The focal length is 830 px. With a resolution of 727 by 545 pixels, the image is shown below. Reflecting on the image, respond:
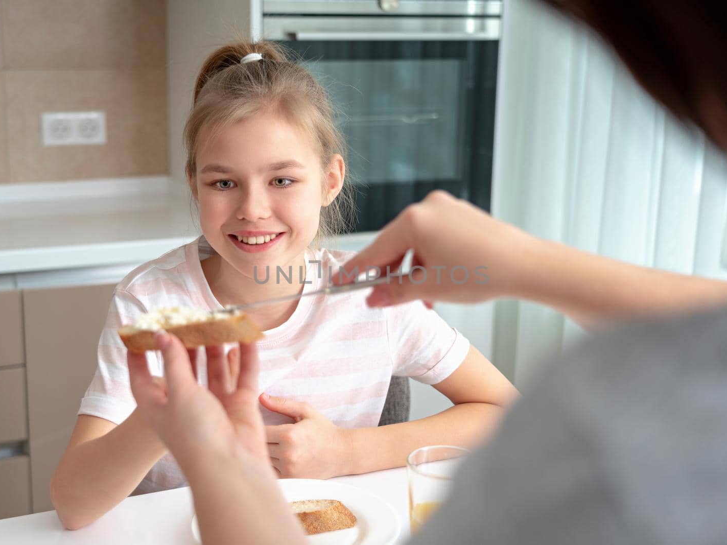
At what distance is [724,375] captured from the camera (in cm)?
32

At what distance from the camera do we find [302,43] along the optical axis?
2091 millimetres

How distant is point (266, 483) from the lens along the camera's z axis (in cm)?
58

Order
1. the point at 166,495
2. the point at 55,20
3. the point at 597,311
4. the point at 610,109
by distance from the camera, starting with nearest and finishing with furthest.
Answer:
the point at 597,311 → the point at 166,495 → the point at 610,109 → the point at 55,20

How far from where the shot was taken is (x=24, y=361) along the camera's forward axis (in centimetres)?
194

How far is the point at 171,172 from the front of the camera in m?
2.63

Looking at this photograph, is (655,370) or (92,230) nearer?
(655,370)

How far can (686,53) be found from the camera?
37 cm

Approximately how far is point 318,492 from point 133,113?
1853 mm

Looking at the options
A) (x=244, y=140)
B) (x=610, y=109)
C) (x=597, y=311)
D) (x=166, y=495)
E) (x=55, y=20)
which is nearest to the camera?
(x=597, y=311)

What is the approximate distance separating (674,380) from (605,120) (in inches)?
69.5

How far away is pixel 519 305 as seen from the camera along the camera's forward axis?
231cm

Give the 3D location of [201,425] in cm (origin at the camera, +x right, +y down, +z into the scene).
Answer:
(-12, 11, 62)

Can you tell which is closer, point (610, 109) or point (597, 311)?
point (597, 311)

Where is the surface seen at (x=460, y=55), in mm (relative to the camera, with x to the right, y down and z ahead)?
(268, -600, 2293)

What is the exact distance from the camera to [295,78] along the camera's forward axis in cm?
139

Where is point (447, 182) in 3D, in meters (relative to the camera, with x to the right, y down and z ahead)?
(0.24, -0.26, 2.36)

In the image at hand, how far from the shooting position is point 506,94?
2310 mm

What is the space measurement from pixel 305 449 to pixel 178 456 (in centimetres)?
49

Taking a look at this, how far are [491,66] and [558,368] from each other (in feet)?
6.83

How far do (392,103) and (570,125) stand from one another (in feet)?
1.56

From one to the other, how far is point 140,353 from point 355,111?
152 cm
